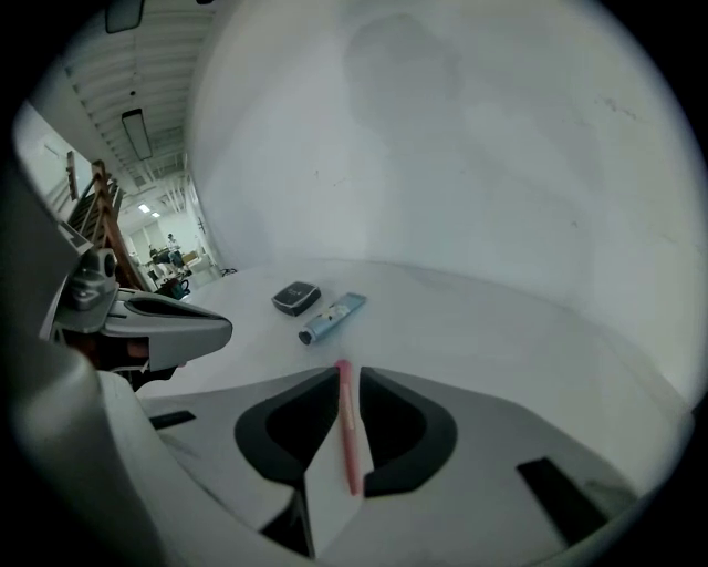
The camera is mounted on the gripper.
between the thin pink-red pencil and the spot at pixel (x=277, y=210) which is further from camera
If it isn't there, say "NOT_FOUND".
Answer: The spot at pixel (x=277, y=210) is further away.
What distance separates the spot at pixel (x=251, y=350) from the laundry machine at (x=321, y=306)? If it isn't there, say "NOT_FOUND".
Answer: NOT_FOUND
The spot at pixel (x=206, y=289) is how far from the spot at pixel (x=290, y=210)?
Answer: About 0.348 meters apart.
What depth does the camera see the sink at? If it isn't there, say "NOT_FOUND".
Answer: NOT_FOUND
